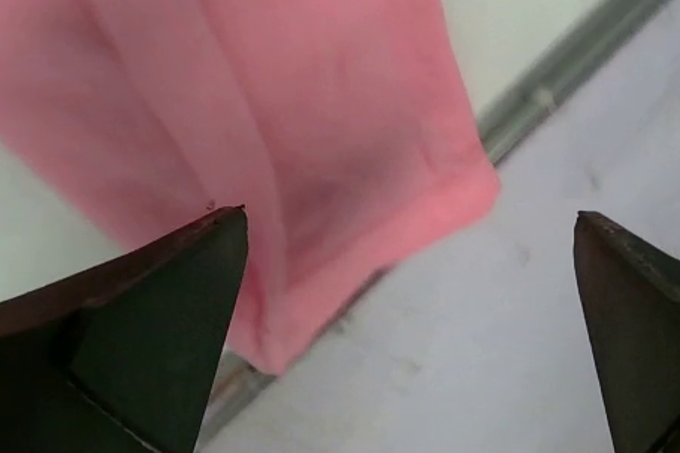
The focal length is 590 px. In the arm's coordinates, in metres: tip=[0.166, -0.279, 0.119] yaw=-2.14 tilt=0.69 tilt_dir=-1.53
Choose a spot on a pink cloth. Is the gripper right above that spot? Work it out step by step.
Pink cloth: at (202, 15)
Going straight down, the gripper lands at: (262, 87)
Offset right in the image ≈ -0.017 m
Offset up in the image ≈ 0.031 m
Image right, in the arm's axes = (cos(yaw), sin(yaw)) = (cos(-2.14), sin(-2.14)) = (-0.539, -0.842)
Image up, in the arm's axes = (-sin(yaw), cos(yaw)) = (0.842, -0.539)
Move = offset right * image right + offset up * image up = -0.017 * (-0.539, -0.842) + 0.031 * (0.842, -0.539) = (0.035, -0.002) m
Target = tip + move = (0.166, -0.279) + (0.035, -0.002) = (0.201, -0.281) m
Distance to move = sqrt(0.035^2 + (-0.002)^2) = 0.035 m
Lined up (within 0.02 m)? 0.035 >= 0.02, so no
